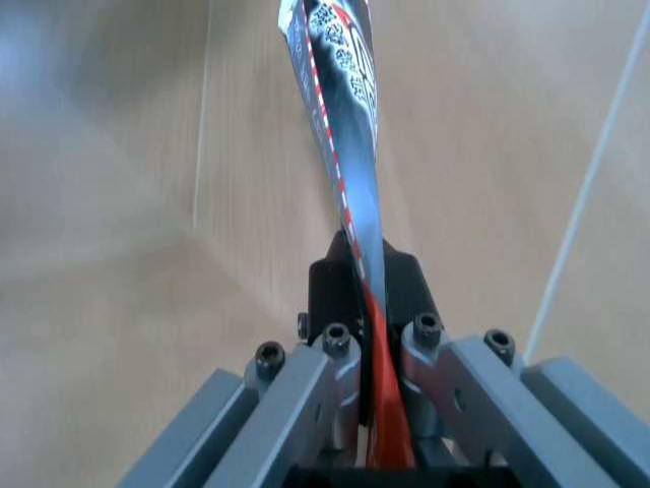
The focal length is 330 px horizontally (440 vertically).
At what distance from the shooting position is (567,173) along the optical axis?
24.8 cm

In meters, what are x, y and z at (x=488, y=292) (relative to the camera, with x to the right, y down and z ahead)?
(0.111, 0.023, 0.216)

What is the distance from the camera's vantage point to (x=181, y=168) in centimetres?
29.7

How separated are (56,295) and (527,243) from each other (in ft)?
1.170

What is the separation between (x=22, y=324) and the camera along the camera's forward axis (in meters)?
0.246

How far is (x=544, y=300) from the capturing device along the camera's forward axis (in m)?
0.210

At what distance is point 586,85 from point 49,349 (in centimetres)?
46.6

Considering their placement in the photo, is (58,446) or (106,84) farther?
(106,84)

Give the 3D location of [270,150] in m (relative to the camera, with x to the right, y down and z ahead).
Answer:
(-0.045, -0.064, 0.293)

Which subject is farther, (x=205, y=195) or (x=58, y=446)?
(x=205, y=195)

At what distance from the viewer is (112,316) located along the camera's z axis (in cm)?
24.0

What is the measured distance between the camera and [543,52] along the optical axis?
1.015ft

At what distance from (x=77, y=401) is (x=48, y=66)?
0.353 meters

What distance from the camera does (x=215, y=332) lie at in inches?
8.87

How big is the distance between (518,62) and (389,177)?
165 mm

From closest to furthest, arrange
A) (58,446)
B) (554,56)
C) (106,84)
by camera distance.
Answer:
(58,446) < (554,56) < (106,84)

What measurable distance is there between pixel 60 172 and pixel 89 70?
12.7 centimetres

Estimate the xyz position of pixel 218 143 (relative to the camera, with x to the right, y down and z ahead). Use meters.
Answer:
(-0.096, -0.071, 0.305)

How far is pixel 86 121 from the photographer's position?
0.343m

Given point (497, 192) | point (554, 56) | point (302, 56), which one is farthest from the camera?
point (554, 56)

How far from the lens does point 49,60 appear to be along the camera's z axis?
404 mm

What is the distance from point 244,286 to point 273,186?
0.236 feet

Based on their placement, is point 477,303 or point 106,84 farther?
point 106,84
